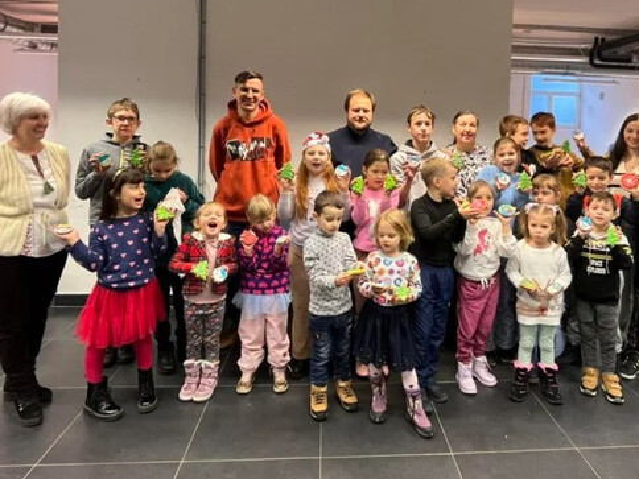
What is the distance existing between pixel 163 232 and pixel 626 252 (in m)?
2.43

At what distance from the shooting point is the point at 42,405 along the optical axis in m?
3.04

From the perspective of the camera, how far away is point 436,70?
4820 mm

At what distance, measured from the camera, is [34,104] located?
8.84 feet

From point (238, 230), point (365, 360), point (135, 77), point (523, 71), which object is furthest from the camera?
point (523, 71)

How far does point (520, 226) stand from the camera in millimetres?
3094

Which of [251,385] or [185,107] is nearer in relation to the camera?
[251,385]

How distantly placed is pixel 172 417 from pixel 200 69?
2920mm

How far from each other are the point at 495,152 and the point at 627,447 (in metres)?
1.70

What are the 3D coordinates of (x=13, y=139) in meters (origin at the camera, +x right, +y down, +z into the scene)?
(-1.42, -0.47, 2.74)

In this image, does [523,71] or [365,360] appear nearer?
[365,360]

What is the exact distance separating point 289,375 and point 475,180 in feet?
5.21

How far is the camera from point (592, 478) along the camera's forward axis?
2.27 m

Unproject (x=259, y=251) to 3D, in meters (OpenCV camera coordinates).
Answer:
(-0.32, 0.06, 3.03)

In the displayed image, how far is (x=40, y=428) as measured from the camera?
2.81 m

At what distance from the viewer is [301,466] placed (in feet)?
7.97

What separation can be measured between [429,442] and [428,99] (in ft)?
10.4

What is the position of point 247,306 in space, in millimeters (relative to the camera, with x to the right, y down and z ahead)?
(-387, 367, 3098)

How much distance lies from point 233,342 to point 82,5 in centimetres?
294

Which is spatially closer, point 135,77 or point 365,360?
point 365,360

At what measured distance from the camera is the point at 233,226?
3.34 metres

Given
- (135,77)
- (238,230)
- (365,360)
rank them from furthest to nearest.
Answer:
(135,77) → (238,230) → (365,360)

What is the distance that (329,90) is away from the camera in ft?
15.8
